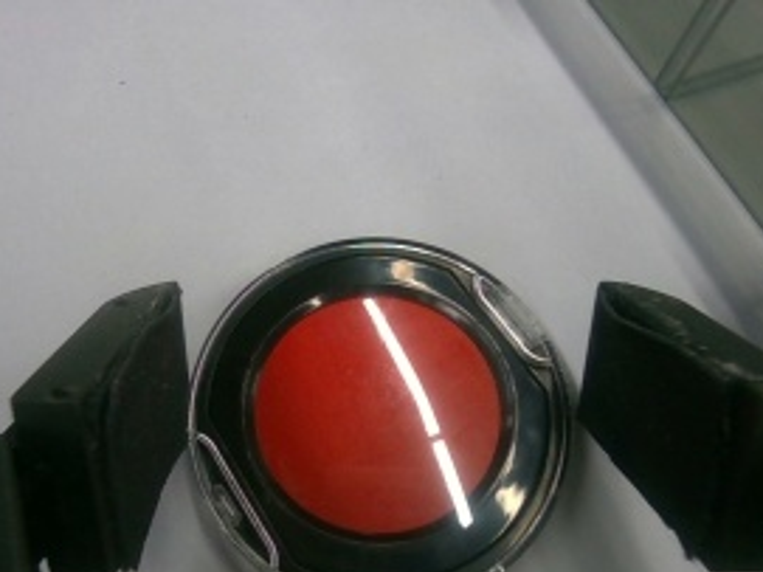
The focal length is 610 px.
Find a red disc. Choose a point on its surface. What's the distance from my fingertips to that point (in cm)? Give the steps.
Where the fingertips would meet: pixel (390, 373), depth ≈ 11.2 cm
Red disc: pixel (378, 401), depth ≈ 9.0 cm
Forward = object depth - fingertip depth = 9.0 - 11.2 = -2.2 cm
Right of the fingertips ≈ -0.3 cm
Down from the fingertips ≈ 0.3 cm
Distance = √(forward² + right² + down²) = √((-2.2)² + (-0.3)² + 0.3²) = 2.2 cm
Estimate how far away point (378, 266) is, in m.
0.097
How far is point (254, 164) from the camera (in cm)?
12.6
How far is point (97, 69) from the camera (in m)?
0.137
